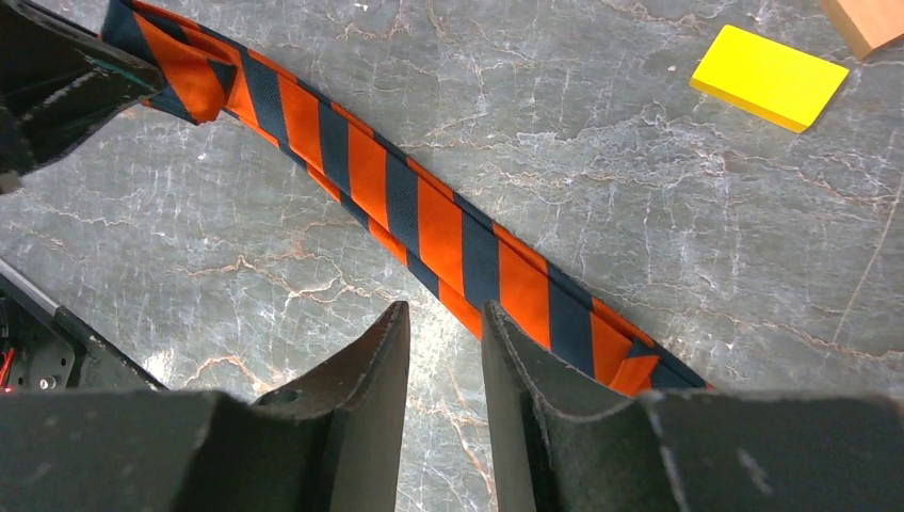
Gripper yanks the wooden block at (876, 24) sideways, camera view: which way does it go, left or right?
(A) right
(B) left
B

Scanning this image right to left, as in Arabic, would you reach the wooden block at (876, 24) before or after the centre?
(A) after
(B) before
B

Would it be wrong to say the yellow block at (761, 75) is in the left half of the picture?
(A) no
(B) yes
B

